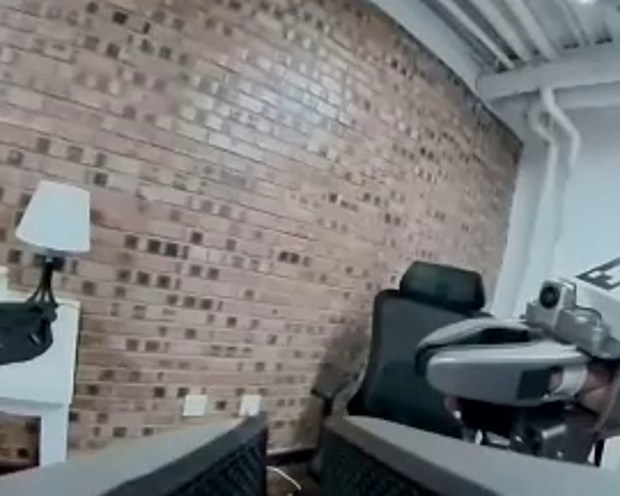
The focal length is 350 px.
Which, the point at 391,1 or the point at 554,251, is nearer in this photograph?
the point at 391,1

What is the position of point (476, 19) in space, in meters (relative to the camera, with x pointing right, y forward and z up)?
(0.927, 1.622, 1.251)

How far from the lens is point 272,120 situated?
1307 mm

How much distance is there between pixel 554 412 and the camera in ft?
0.61

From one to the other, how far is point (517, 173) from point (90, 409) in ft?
10.06

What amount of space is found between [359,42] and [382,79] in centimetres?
21.1

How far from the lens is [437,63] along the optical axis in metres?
1.81

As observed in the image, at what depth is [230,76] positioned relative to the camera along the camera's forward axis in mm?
1187

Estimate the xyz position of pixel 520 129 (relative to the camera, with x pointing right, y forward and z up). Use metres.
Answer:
(1.610, 2.381, 0.901)

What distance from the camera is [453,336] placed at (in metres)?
0.21

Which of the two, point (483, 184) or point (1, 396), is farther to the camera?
point (483, 184)

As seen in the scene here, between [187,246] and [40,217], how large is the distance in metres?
0.51

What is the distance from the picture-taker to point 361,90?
1.53 meters

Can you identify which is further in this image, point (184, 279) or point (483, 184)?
point (483, 184)

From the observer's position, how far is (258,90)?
4.120 feet

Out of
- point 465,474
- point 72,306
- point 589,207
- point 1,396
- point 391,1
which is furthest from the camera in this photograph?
point 589,207

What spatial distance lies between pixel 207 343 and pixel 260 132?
84.8 centimetres

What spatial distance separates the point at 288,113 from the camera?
4.398 ft

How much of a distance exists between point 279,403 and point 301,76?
4.736 ft

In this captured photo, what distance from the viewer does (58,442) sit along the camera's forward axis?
516 millimetres

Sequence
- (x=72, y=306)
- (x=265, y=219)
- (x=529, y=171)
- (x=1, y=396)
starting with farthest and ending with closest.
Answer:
(x=529, y=171) > (x=265, y=219) > (x=72, y=306) > (x=1, y=396)

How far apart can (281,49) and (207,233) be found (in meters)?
0.79

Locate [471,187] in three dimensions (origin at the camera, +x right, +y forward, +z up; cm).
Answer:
(105.4, 214.4, 39.5)
